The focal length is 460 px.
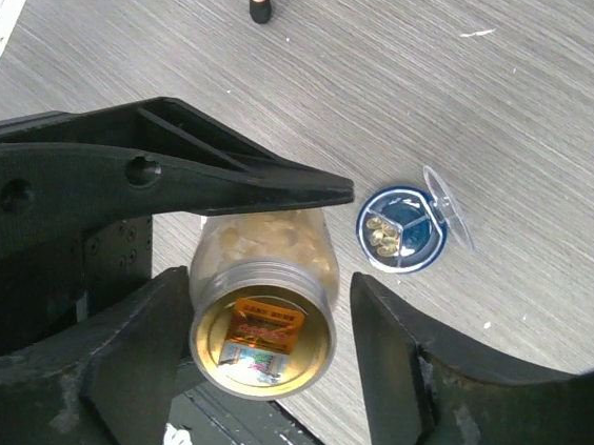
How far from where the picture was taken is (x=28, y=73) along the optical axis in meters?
0.502

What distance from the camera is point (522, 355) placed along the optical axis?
385mm

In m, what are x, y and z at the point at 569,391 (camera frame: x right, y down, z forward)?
(0.023, 0.015, 0.039)

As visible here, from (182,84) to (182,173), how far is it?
0.359m

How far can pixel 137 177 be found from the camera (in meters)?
0.118

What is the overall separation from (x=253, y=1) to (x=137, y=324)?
0.369 meters

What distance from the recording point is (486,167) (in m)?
0.381

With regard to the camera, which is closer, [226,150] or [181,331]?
[181,331]

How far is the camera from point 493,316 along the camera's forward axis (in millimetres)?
389

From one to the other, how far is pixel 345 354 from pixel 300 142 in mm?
202

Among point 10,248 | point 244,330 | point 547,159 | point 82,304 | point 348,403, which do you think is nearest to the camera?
point 10,248

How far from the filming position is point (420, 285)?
404 mm

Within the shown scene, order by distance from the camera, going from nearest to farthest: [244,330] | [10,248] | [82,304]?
[10,248] < [244,330] < [82,304]

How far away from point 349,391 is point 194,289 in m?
0.336

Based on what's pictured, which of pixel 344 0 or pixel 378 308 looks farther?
pixel 344 0

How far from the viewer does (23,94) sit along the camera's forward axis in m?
0.507

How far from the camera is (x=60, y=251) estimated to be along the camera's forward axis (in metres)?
0.130

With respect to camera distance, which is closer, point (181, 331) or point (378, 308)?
point (378, 308)

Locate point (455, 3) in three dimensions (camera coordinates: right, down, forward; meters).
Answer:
(0.128, -0.178, 0.378)

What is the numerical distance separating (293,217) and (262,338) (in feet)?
0.133

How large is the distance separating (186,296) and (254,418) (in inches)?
14.43

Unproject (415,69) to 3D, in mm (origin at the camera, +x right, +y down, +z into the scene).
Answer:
(99, -129, 390)

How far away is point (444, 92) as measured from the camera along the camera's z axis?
1.264 ft
